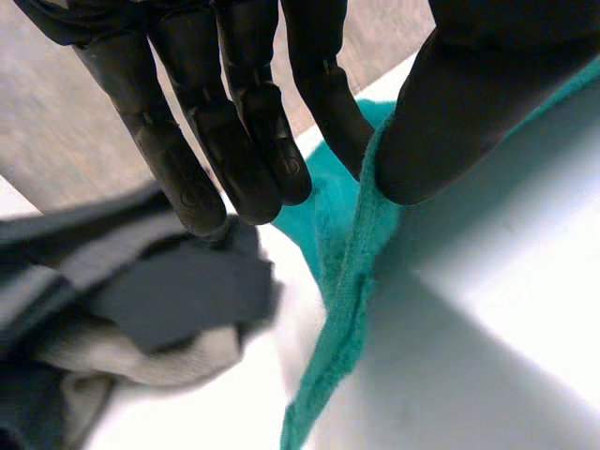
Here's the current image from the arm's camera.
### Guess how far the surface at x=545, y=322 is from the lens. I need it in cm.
Approx. 14.8 cm.

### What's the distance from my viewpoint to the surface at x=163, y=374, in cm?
Approx. 22.9 cm.

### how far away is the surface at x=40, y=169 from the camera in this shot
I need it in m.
Approx. 0.590 m.

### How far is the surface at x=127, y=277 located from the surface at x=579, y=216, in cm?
Approx. 26.2 cm.

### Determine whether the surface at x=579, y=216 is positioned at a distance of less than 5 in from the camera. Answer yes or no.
No.

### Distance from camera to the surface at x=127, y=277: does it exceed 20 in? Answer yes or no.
No.

